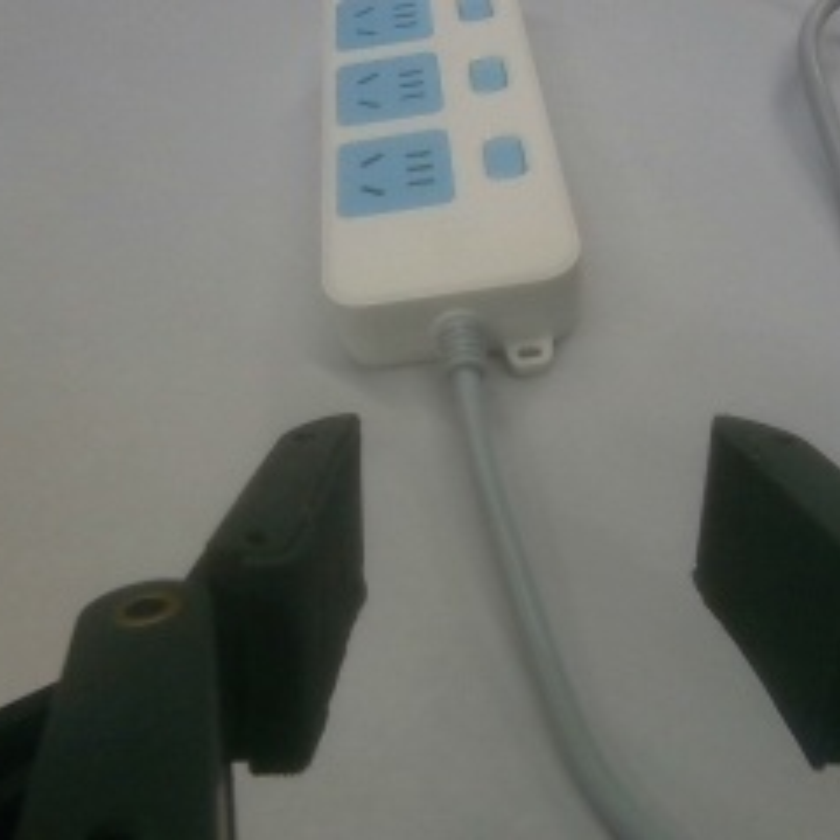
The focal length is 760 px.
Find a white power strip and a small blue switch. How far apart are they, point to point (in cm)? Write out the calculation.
White power strip: pixel (446, 215), depth ≈ 21.4 cm
Small blue switch: pixel (505, 148), depth ≈ 22.6 cm
Difference across the image ≈ 2.9 cm
Depth difference = 22.6 - 21.4 = 1.2 cm
Total distance = √(difference across the image² + depth difference²) = √(2.9² + 1.2²) = 3.1 cm
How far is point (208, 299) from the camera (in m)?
0.247
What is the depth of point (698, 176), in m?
0.253
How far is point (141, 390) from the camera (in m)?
0.229
